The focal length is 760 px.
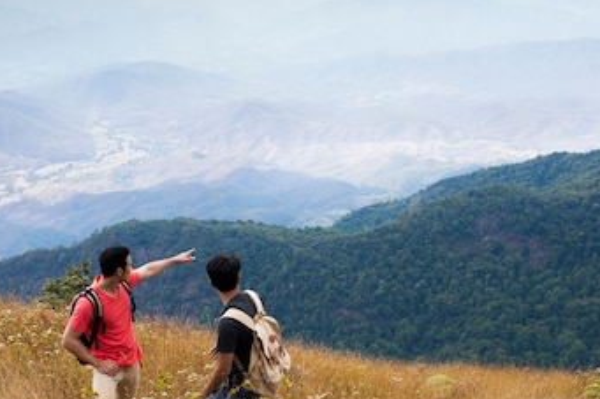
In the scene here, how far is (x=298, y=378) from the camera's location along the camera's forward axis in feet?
27.9

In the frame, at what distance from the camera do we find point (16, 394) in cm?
624

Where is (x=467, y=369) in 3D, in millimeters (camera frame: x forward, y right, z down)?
(13411, 2912, 2969)

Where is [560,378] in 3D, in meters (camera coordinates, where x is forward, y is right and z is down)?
(12.71, 4.29, 2.95)

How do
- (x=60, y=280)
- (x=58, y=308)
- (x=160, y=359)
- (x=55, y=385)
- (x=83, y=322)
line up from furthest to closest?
(x=60, y=280) → (x=58, y=308) → (x=160, y=359) → (x=55, y=385) → (x=83, y=322)

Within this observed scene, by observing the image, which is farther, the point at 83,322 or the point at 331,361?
the point at 331,361

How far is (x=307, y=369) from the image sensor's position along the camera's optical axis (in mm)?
8932

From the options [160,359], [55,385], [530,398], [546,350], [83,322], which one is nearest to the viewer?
[83,322]

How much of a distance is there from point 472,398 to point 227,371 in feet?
15.4

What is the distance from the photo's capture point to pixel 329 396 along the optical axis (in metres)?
7.69

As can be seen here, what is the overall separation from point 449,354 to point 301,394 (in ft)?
208

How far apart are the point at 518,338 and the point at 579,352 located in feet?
18.1

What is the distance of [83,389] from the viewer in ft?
20.4

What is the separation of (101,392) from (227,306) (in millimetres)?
1474

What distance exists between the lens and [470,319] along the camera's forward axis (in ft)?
254

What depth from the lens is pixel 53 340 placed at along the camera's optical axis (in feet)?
26.8

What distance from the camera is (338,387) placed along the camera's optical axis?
815 cm

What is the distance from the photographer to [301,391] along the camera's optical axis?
25.7 ft

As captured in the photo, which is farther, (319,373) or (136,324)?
(136,324)

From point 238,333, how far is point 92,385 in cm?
185

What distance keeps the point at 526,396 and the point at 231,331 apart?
20.3ft

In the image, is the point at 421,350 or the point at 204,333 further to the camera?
the point at 421,350

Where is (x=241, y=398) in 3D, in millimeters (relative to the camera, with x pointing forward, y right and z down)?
(5446, -413, 1407)
